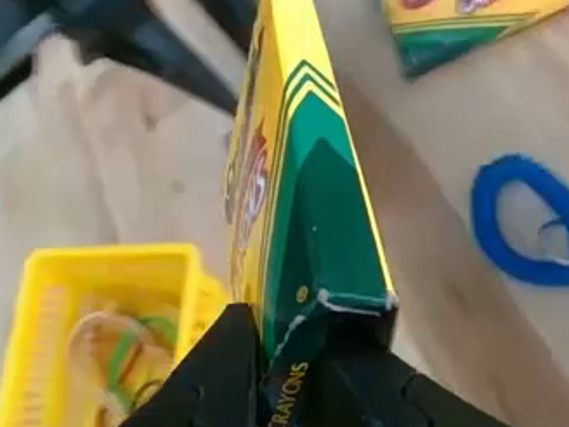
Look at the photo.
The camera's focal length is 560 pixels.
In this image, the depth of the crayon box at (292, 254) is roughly 9.4cm.
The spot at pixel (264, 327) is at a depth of 9.6cm.
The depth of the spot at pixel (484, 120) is 26.5cm.
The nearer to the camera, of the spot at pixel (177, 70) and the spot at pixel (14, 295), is the spot at pixel (177, 70).
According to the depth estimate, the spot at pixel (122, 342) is 30.4cm from the camera.
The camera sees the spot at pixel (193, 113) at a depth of 34.5cm.
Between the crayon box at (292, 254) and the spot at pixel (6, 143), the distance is 40.3cm.
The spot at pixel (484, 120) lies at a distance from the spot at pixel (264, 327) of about 20.2cm.
